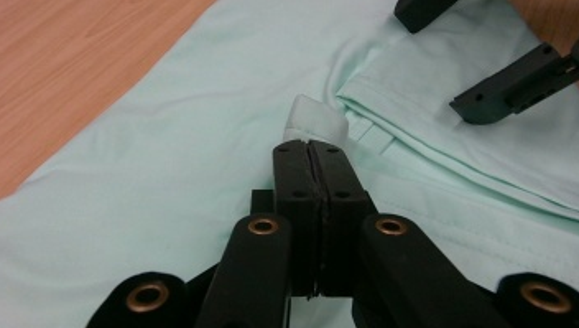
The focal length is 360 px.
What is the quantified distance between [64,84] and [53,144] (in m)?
0.043

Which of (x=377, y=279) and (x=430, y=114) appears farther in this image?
(x=430, y=114)

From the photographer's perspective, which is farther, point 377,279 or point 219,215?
point 219,215

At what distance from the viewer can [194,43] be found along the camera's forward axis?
0.686 ft

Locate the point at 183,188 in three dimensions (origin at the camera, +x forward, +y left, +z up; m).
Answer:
(0.159, 0.048, -0.011)

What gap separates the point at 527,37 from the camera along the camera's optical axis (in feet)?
0.642

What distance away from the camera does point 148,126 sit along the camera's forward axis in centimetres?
17.9

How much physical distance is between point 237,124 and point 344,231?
0.106 metres

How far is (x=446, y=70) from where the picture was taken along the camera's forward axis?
0.186 m

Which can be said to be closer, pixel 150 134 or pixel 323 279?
pixel 323 279

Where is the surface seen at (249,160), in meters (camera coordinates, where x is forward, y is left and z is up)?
(0.165, 0.019, 0.001)

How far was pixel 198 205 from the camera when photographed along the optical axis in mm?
155

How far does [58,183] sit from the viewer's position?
165mm

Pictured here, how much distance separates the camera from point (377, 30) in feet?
0.671

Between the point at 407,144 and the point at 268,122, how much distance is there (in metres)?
0.065

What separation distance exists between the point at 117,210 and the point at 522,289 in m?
0.151

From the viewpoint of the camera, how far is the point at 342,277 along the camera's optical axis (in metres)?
0.086

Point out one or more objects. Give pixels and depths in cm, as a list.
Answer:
- garment (175, 162): 16.7 cm
